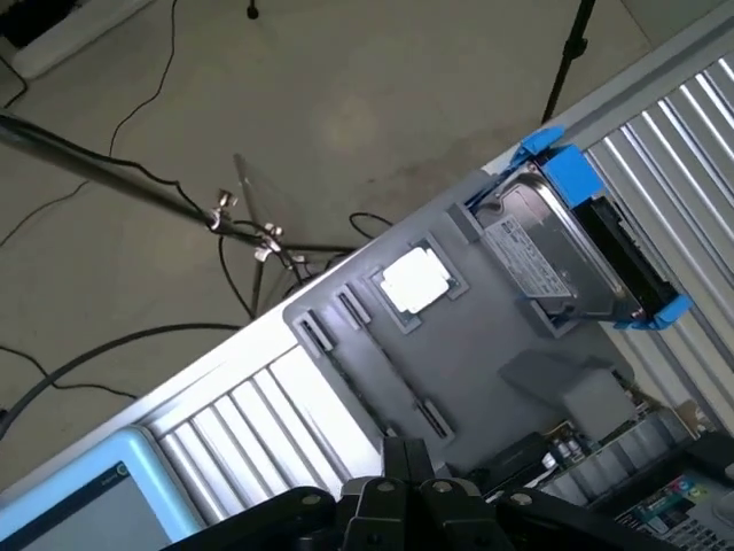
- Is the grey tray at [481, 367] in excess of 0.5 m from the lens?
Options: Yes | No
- No
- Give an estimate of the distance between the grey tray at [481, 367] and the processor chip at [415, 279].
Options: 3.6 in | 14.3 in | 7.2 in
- 3.6 in
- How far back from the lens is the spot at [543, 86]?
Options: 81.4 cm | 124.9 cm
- 124.9 cm
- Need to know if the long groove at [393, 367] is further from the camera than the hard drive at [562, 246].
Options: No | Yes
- Yes
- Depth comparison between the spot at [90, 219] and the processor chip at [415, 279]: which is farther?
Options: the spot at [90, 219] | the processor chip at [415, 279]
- the spot at [90, 219]
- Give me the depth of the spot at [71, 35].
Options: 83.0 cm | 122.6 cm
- 122.6 cm
